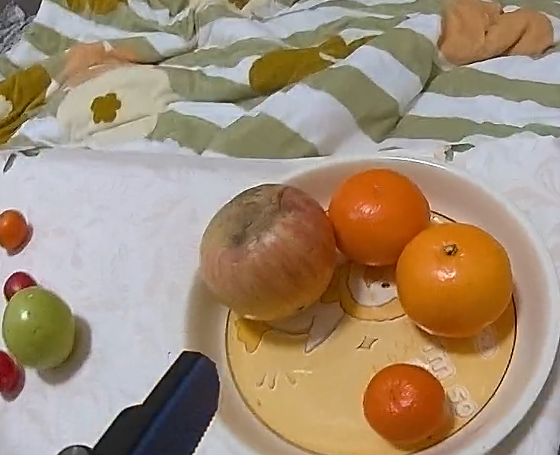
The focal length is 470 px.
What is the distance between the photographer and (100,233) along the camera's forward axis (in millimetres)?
368

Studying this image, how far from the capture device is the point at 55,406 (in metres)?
0.276

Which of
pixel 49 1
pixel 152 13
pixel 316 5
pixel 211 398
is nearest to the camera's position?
pixel 211 398

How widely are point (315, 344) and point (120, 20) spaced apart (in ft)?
3.443

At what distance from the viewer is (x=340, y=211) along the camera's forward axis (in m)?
0.254

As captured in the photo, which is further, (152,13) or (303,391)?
(152,13)

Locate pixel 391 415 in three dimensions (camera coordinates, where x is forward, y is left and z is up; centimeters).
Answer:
(18.7, -4.5, -8.2)

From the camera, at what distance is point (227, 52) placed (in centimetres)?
86.1

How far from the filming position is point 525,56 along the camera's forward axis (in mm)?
673

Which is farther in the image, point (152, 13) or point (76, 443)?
point (152, 13)

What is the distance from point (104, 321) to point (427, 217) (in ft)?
0.744

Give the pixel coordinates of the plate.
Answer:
(542, 316)

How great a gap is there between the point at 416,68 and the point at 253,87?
26.9 centimetres

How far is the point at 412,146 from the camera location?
0.585 meters

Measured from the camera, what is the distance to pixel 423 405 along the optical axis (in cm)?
18.3

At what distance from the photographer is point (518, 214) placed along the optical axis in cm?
23.1

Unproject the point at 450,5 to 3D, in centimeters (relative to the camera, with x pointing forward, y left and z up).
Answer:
(73.6, -28.8, 40.6)

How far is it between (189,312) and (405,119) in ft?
1.658
